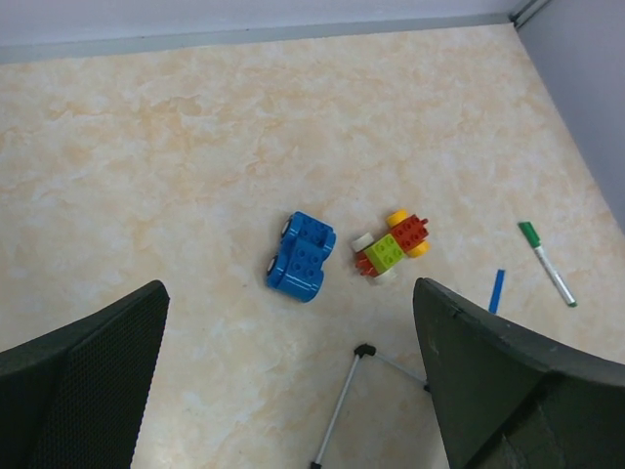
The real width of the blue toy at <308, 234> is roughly 4.9 centimetres.
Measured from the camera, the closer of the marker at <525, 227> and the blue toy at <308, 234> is the blue toy.
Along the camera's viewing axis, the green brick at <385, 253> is 47.7 centimetres out.
